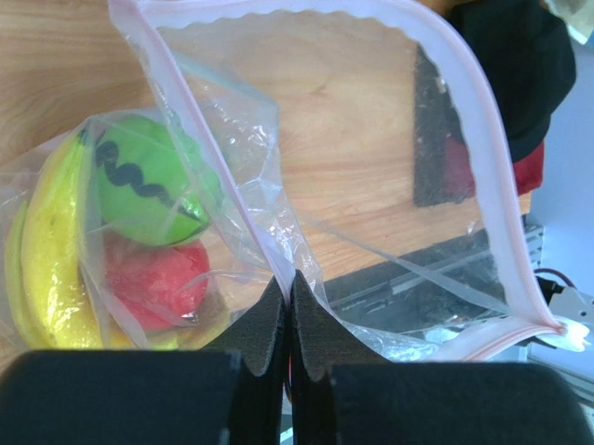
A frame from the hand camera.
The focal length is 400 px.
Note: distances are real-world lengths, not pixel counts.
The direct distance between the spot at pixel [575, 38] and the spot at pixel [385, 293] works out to 52 cm.
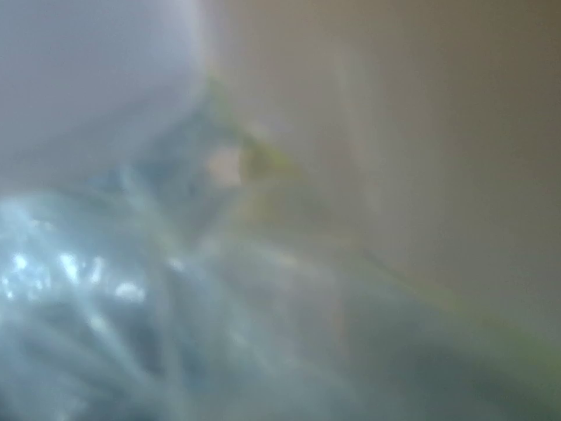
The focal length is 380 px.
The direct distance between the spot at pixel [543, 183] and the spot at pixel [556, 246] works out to 2 cm.
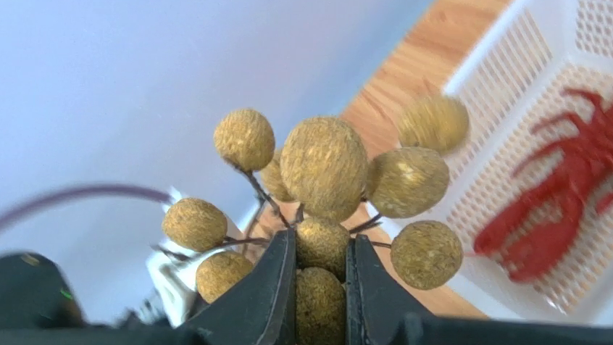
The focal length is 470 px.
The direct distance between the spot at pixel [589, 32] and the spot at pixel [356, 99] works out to 33 cm.
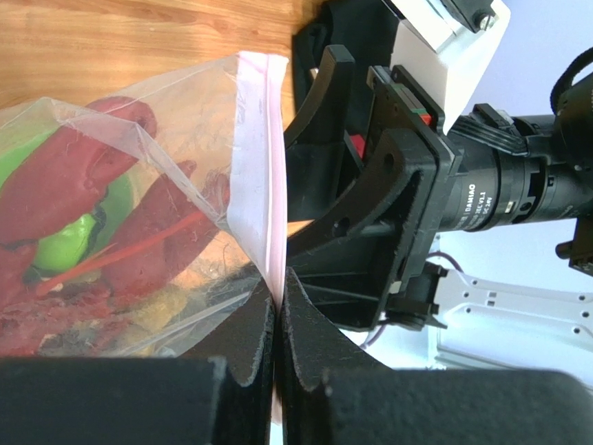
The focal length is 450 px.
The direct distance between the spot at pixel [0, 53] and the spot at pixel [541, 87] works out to 77 cm.
